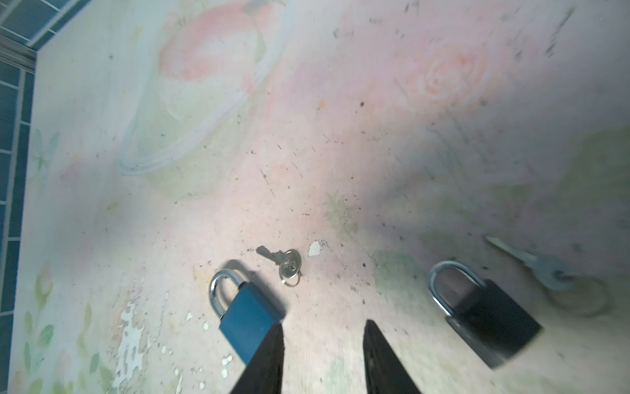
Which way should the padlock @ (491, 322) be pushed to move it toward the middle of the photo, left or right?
left
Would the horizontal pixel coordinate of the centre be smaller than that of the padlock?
yes
